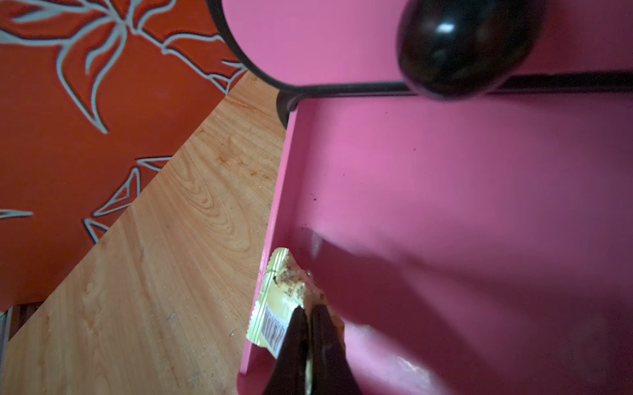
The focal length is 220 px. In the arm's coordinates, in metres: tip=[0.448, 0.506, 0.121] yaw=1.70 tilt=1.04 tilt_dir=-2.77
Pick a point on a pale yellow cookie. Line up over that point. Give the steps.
Pale yellow cookie: at (273, 307)
Going straight down, the gripper lands at: (311, 319)
Gap right in the picture ≈ -0.021 m
Gap up in the picture ≈ 0.005 m
Picture right, in the arm's axes = (cos(yaw), sin(yaw)) = (cos(1.70), sin(1.70)) = (-0.129, 0.992)
Picture up, in the arm's axes = (-sin(yaw), cos(yaw)) = (-0.992, -0.129)
Move = gap right × picture right + gap up × picture up = -0.021 × (-0.129, 0.992) + 0.005 × (-0.992, -0.129) = (-0.002, -0.021) m
Target = tip + move = (0.448, 0.506) + (-0.002, -0.021) = (0.446, 0.485) m
Distance to move = √((-0.002)² + (-0.021)²) = 0.021 m
Already lined up (within 0.02 m)? 0.021 ≥ 0.02, so no
